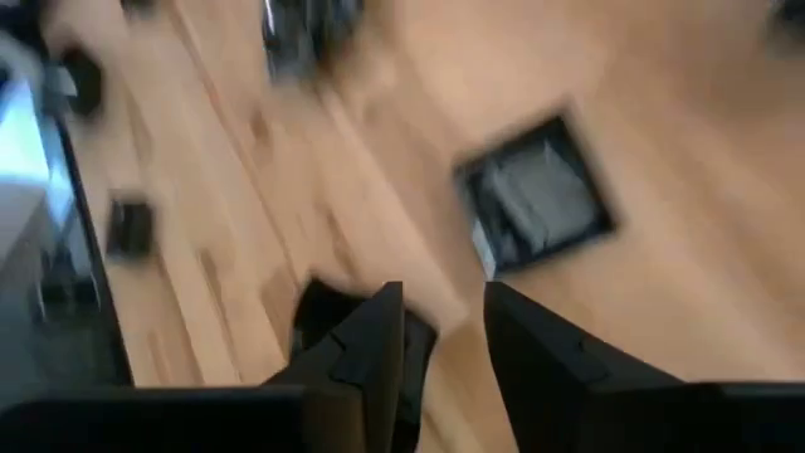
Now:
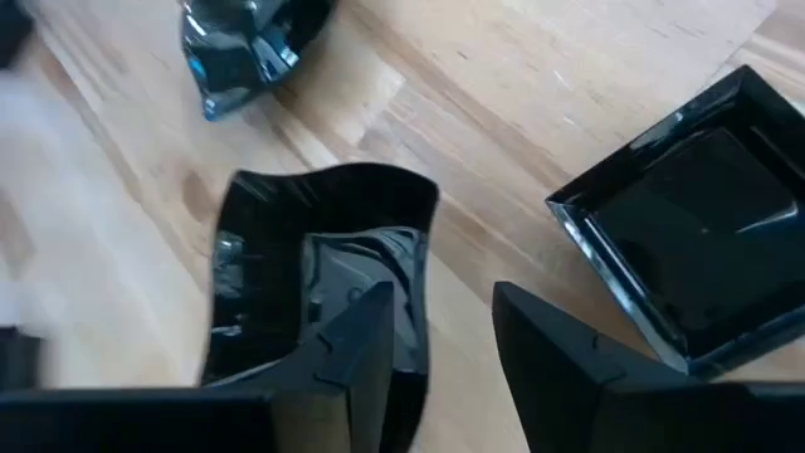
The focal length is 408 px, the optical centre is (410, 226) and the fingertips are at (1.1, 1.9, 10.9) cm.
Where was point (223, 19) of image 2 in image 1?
[289, 24]
